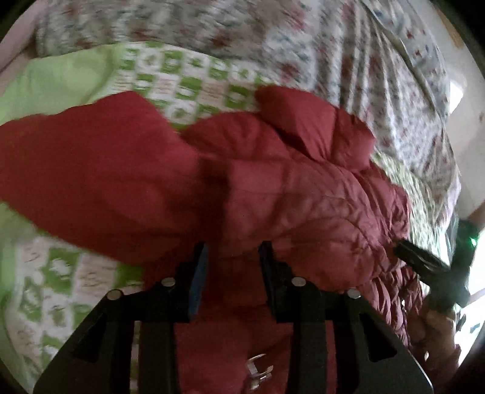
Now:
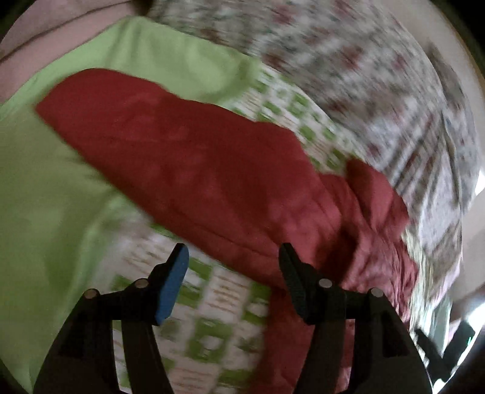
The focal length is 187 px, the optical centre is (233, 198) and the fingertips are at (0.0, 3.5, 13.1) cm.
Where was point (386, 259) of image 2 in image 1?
[330, 195]
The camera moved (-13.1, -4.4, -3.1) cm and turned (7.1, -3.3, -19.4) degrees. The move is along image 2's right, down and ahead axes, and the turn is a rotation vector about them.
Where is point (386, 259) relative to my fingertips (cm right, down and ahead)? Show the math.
Same point in image 1: (330, 195)
Lens distortion: too large to triangulate
Depth: about 19.3 cm
Right of the camera: about 22.3 cm
Down from the camera: about 9.0 cm
From the fingertips = (right, down, depth) - fingertips = (22.3, 9.0, 19.3) - (0.0, 3.5, 13.1) = (22.3, 5.5, 6.2) cm
Between the fingers? no
